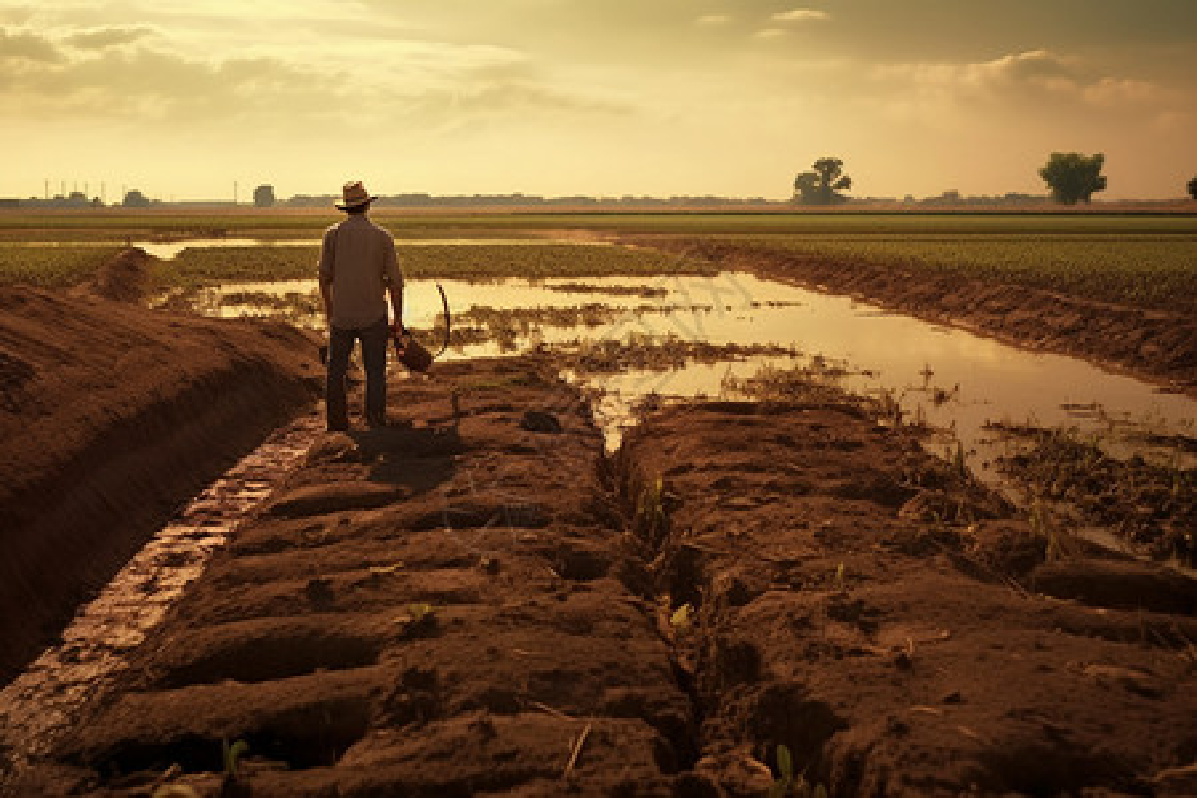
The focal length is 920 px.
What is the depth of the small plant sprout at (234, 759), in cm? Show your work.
Opposite edges: (235, 740), (236, 779)
Real size ~ 12.9 cm
Size in pixels = sqrt((236 - 235)**2 + (779 - 740)**2) = 39 px
Distance from the camera = focal length * real size / size in pixels = 920 * 12.9 / 39 = 304.3 cm
